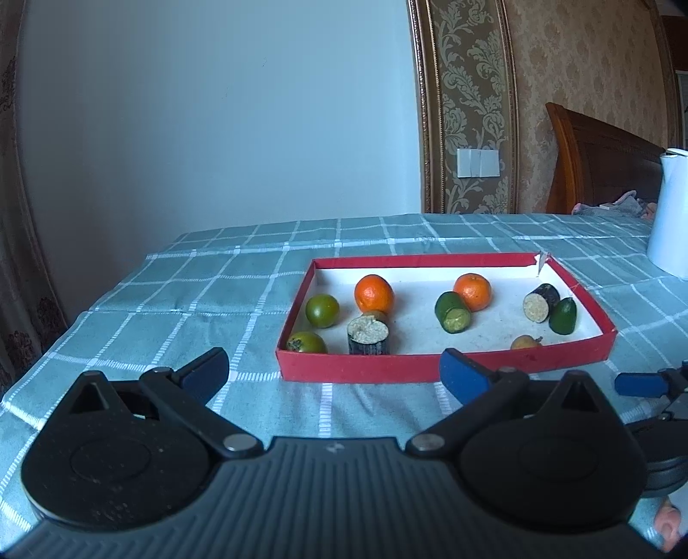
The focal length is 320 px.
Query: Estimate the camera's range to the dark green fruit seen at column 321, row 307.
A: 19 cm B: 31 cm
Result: B: 31 cm
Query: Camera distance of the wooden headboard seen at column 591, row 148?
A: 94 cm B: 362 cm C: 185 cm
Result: A: 94 cm
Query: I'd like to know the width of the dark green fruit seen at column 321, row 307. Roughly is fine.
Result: 3 cm
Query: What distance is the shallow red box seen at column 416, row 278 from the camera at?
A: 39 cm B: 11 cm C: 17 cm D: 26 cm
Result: A: 39 cm
